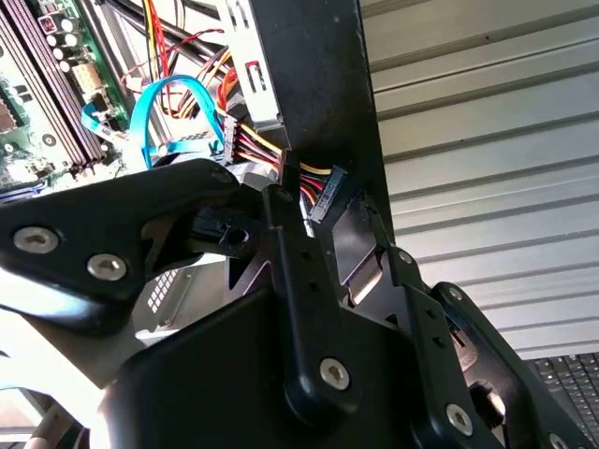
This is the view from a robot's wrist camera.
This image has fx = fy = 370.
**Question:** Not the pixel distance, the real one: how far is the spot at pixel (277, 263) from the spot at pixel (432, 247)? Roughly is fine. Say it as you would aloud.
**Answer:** Thirteen inches.

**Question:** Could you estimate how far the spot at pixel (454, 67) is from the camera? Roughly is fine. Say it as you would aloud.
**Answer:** Eleven inches.

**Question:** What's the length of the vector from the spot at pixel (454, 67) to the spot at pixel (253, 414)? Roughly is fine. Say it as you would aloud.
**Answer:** Twelve inches.

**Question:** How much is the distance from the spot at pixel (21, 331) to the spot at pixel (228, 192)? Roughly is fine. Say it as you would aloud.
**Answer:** Two inches.

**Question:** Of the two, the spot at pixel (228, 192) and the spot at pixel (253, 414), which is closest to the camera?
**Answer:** The spot at pixel (253, 414).

